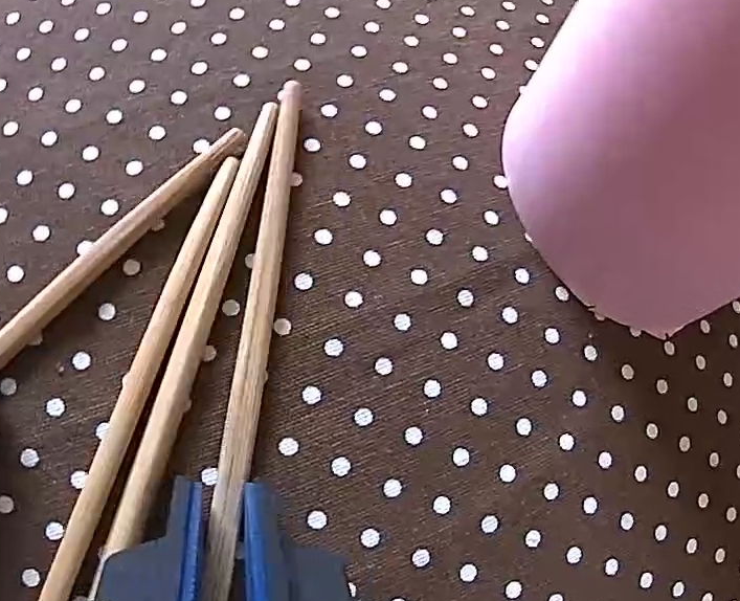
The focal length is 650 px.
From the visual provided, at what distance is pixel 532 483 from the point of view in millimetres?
135

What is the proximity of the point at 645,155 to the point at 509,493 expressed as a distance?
0.074 m

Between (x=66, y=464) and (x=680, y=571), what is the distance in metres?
0.144

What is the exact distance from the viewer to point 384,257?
5.67 inches

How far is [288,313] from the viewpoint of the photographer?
13.5 cm

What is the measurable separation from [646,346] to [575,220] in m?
0.041

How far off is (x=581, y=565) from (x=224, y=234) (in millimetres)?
108

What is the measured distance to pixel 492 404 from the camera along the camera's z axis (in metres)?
0.138

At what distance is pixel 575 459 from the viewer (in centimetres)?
13.9

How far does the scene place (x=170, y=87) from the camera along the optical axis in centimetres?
14.8

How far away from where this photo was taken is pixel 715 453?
14.9cm

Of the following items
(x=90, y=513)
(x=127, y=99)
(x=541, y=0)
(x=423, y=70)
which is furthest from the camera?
(x=541, y=0)

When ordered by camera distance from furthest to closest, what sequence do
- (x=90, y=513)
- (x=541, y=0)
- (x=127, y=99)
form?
(x=541, y=0)
(x=127, y=99)
(x=90, y=513)

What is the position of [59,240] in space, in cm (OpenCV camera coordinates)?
(-6.7, -1.4, 12.9)

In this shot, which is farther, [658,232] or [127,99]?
[127,99]

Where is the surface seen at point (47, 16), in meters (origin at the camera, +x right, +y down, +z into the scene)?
(-0.084, -0.080, 0.149)

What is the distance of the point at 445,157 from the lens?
0.157 metres

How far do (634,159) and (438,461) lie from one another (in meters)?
0.072

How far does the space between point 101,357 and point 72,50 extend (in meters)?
0.084

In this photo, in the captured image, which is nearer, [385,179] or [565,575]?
[565,575]

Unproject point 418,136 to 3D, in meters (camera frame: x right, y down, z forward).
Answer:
(0.013, -0.041, 0.158)

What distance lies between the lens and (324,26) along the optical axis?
6.48 inches

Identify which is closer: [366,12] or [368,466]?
[368,466]
